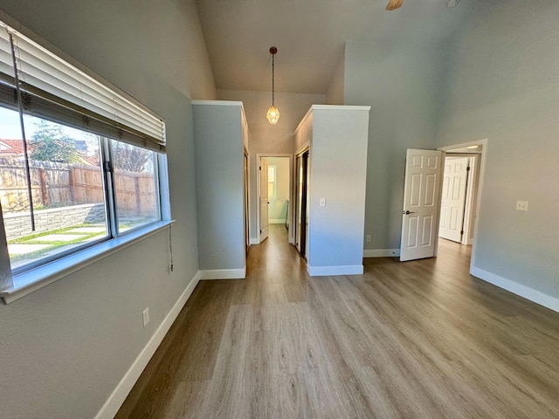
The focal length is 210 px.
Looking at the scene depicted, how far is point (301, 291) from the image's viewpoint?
2729 mm

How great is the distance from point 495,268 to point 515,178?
1241mm

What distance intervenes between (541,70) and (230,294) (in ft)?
14.8

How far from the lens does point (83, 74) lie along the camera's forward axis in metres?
1.04

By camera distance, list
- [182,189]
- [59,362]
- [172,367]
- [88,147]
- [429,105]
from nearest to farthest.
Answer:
[59,362], [88,147], [172,367], [182,189], [429,105]

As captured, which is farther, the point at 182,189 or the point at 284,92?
the point at 284,92

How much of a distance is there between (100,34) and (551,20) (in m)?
4.34

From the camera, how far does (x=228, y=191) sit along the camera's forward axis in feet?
9.55

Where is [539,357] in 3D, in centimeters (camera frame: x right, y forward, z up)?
(205, 169, -117)

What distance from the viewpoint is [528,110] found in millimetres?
2600

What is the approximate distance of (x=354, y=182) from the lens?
3.10 m

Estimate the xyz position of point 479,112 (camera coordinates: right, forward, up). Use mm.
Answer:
(2970, 3172, 1443)

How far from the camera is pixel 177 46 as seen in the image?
2285 mm

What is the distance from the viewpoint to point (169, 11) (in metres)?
2.06

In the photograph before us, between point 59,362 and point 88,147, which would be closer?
point 59,362

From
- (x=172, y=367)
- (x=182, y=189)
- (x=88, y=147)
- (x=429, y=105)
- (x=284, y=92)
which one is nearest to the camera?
(x=88, y=147)

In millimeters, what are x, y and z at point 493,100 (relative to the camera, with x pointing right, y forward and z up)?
(2977, 2984, 1516)

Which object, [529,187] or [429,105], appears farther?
[429,105]

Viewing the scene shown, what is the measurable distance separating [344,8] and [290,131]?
2171mm

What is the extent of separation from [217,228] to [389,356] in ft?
7.68

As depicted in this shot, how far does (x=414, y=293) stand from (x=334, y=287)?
98 centimetres

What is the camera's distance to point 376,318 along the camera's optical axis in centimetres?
218

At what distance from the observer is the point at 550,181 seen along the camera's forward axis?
243 cm
